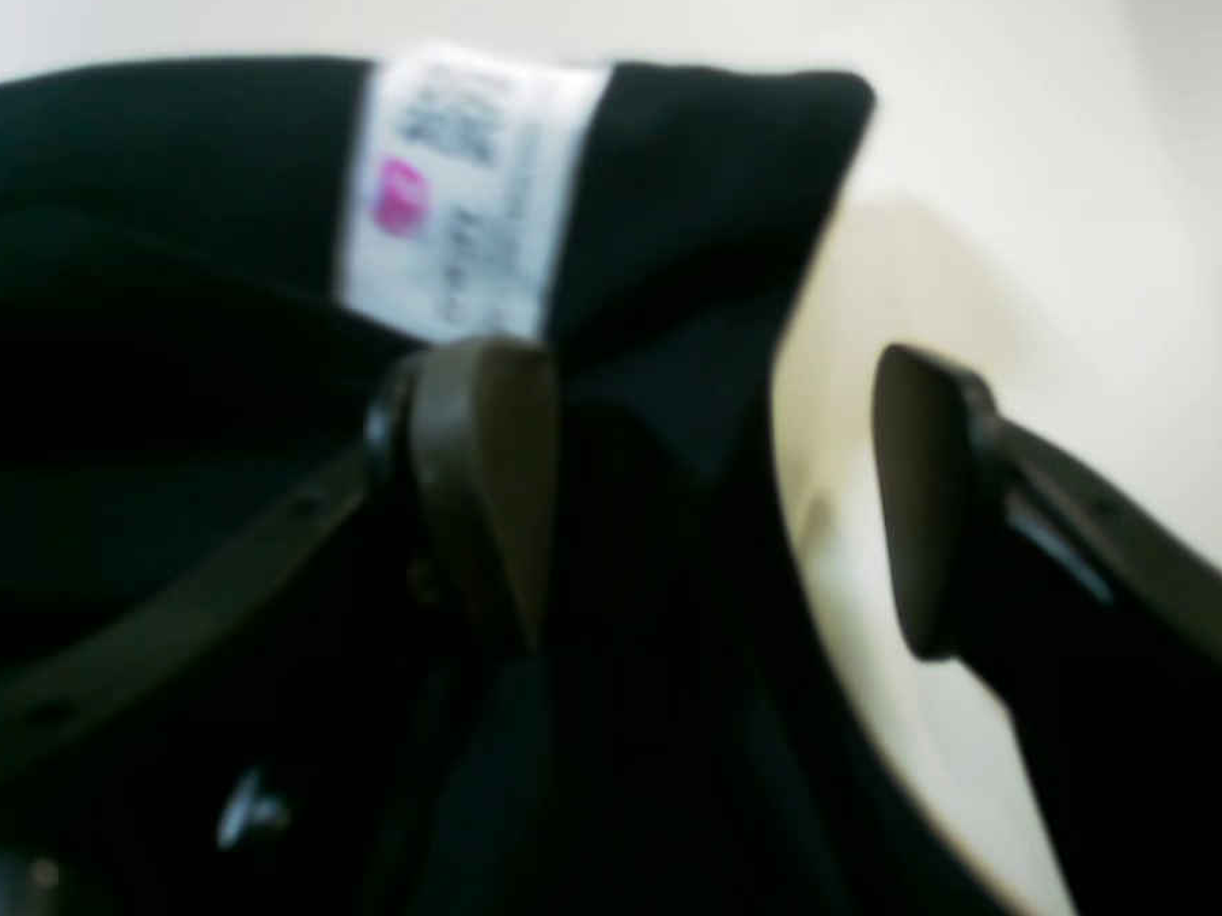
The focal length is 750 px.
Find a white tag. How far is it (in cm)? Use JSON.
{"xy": [472, 118], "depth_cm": 10.9}
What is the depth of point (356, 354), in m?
0.11
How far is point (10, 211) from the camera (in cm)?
10.5
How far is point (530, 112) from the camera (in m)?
0.11
